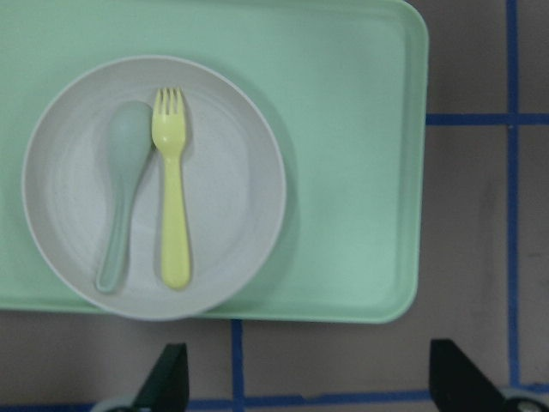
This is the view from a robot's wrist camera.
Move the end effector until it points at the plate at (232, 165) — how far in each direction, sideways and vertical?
5.0 cm to the left / 7.5 cm up

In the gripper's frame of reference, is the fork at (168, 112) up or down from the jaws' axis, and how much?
11.8 cm up

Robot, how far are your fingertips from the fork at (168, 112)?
Roughly 23.5 cm

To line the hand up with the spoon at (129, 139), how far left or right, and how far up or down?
13.0 cm to the left / 9.5 cm up

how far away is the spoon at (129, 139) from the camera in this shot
Roughly 31.6 cm

